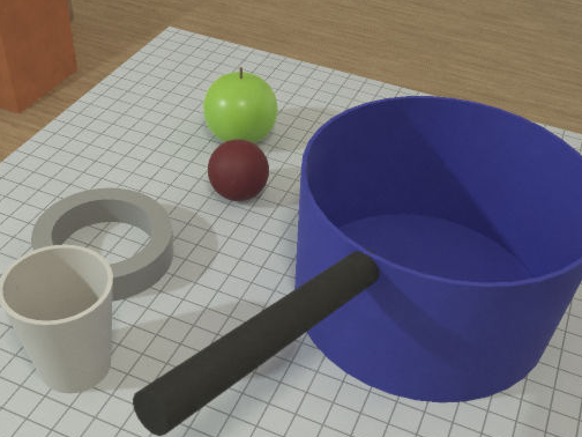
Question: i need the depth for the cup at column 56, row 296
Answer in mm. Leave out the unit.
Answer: 476

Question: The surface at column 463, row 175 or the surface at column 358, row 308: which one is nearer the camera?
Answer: surface at column 358, row 308

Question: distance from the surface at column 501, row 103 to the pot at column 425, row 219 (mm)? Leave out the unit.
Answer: 1672

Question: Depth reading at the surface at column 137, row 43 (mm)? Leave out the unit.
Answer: 2324

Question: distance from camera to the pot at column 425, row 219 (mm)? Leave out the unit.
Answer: 620

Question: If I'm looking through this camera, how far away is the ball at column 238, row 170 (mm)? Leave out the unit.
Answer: 594

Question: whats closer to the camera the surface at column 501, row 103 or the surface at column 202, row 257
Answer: surface at column 202, row 257

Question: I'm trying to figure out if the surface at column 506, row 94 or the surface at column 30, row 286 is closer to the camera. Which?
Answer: surface at column 30, row 286

